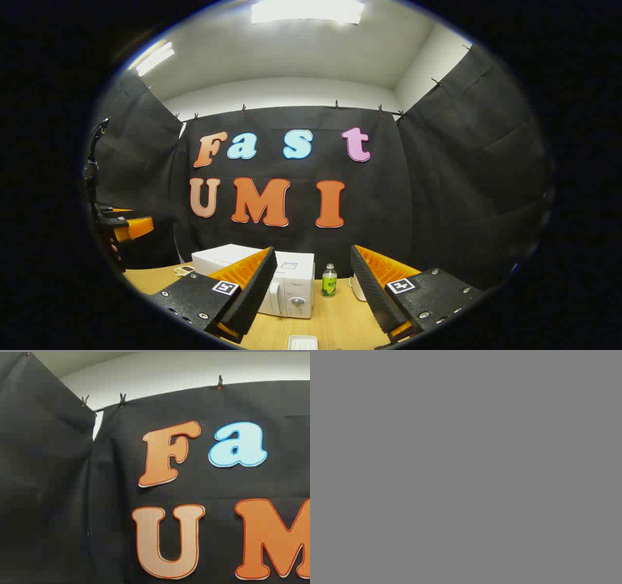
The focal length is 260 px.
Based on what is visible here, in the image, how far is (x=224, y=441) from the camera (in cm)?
99.2

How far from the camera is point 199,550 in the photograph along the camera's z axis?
83.7 cm

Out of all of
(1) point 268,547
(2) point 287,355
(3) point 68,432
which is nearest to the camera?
(1) point 268,547

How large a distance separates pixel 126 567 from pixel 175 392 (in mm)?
1001

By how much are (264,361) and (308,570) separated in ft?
5.523

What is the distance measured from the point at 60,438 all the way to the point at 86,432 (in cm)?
21.0

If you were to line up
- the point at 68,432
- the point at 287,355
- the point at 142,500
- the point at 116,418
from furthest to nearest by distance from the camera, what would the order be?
1. the point at 287,355
2. the point at 116,418
3. the point at 68,432
4. the point at 142,500

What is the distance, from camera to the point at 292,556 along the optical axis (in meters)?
0.664

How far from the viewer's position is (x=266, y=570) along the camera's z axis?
0.690 meters

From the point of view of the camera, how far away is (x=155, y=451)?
1.123 m

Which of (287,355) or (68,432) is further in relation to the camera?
(287,355)

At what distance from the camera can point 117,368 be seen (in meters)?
2.134

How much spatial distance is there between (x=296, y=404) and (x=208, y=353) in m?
1.148

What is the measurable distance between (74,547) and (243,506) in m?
0.715

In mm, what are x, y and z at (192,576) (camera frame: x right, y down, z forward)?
(111, 437, 815)

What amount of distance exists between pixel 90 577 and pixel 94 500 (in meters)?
0.377

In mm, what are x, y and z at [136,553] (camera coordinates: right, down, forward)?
(-93, 379, 968)

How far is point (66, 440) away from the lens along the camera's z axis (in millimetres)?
1154

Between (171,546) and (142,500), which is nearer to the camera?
(171,546)

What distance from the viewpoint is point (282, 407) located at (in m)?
0.962

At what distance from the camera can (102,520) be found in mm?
1095

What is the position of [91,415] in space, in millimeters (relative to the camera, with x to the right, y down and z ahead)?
(-385, -343, 1382)
